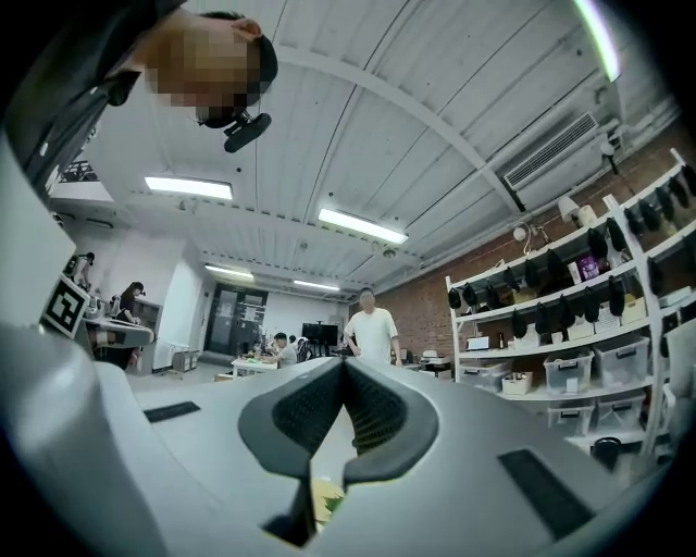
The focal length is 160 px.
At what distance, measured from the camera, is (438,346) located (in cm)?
258.5

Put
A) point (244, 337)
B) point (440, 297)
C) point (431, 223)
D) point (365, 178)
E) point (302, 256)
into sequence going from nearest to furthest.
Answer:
point (365, 178) < point (431, 223) < point (440, 297) < point (302, 256) < point (244, 337)

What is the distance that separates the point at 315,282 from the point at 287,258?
43.39 inches

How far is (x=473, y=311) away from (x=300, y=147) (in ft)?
9.071

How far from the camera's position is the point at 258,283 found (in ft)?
15.973

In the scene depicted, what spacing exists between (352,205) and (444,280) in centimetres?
210.0

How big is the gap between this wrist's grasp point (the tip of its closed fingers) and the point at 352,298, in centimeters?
561.0

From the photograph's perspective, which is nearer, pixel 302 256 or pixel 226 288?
pixel 302 256

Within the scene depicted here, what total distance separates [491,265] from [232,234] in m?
4.571

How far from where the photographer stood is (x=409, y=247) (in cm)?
305.0

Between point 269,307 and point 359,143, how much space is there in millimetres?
4988

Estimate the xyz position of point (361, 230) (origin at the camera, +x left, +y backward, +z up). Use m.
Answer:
(-0.203, -2.036, 0.587)

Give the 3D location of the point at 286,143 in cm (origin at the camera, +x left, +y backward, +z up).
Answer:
(59.9, -135.0, 135.4)

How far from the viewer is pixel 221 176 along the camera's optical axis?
63.99 inches

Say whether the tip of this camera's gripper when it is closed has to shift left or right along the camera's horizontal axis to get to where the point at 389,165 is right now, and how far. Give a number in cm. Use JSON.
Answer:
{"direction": "right", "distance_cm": 49.1}

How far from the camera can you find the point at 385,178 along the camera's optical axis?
68.22 inches

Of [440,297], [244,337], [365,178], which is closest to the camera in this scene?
[365,178]

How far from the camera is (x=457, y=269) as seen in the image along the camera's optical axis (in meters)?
2.543

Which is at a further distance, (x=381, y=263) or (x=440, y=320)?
(x=381, y=263)

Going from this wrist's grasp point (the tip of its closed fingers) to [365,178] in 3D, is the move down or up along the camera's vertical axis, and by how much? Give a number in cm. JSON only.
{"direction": "up", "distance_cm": 119.5}

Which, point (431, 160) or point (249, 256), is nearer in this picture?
point (431, 160)

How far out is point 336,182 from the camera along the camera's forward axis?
1.818 meters

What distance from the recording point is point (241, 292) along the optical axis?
191.57 inches

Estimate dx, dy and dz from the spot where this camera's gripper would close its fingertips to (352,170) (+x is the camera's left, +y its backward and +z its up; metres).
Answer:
(-0.089, -1.554, 1.244)

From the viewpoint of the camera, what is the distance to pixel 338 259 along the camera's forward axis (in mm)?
3684

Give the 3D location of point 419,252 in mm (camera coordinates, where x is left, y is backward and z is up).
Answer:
(-1521, -3213, 483)

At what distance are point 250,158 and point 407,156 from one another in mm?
1706
